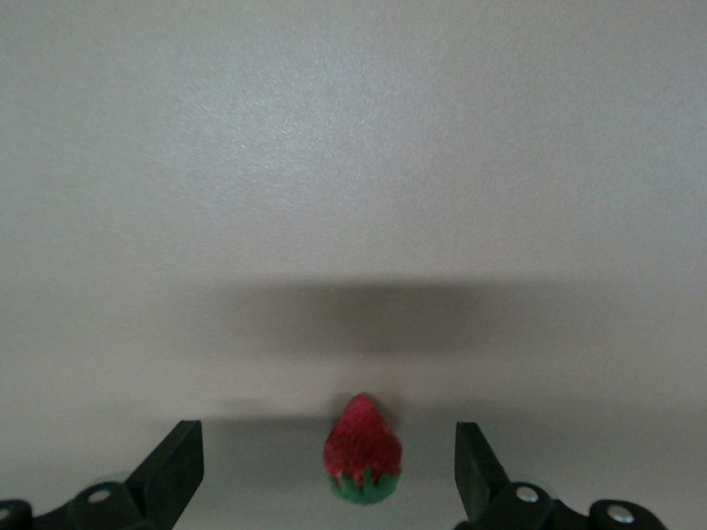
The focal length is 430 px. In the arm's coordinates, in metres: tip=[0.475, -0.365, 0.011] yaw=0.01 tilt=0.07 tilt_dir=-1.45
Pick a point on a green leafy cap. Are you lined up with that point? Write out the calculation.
Green leafy cap: pixel (367, 489)
Going straight down, the gripper lands at: (330, 425)
Offset right in the picture: about 0.014 m
Offset up in the picture: about -0.018 m
Picture right, in the arm's axes = (cos(yaw), sin(yaw)) = (cos(0.01), sin(0.01)) = (1.000, 0.010)
Picture up, in the arm's axes = (-sin(yaw), cos(yaw)) = (-0.010, 1.000)
Move = offset right * picture right + offset up * picture up = 0.014 * (1.000, 0.010) + (-0.018) * (-0.010, 1.000) = (0.014, -0.018) m
New position = tip + move = (0.475, -0.365) + (0.014, -0.018) = (0.489, -0.383) m
Distance to move = sqrt(0.014^2 + (-0.018)^2) = 0.023 m
Lined up (within 0.02 m)? 0.023 >= 0.02, so no
